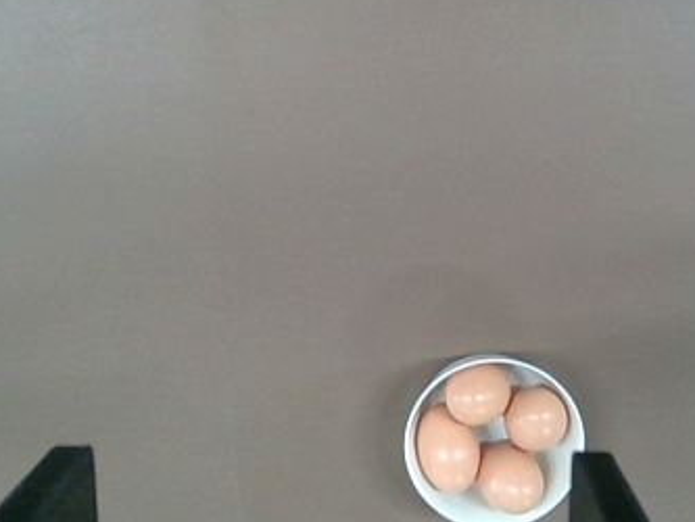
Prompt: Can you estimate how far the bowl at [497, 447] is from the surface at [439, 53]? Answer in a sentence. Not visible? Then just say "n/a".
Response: In the real scene, the surface at [439, 53] and the bowl at [497, 447] are separated by 267 mm, point to point.

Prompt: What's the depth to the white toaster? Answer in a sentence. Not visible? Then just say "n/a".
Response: n/a

